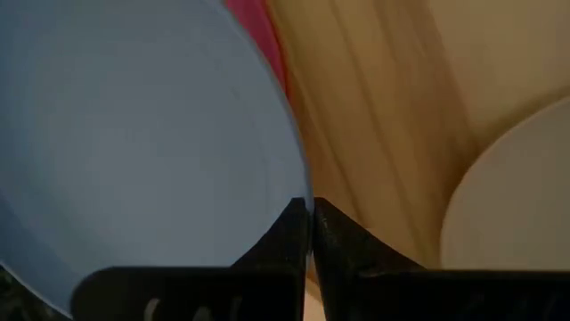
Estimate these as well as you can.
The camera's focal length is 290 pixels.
Question: I need the actual distance from pixel [54, 106] to pixel [493, 70], not the on-screen one. Answer in cm. Tell me briefly.
Answer: Best guess: 22.5 centimetres.

Question: Along the viewing direction, how far away is pixel [79, 274]? Answer in cm. Tell me briefly.
Answer: Approximately 16.9 centimetres.

Question: What depth would a depth sensor at the camera report for pixel [400, 76]? Answer in cm. Tell me briefly.
Answer: 16.8 centimetres or so.

Question: distance camera pixel [407, 249]
Answer in cm. Tell me briefly.
Answer: 18.4 centimetres or so.

Question: Please report the distance between the lens and pixel [502, 181]. Answer in cm. Tell me briefly.
Answer: 15.5 centimetres.

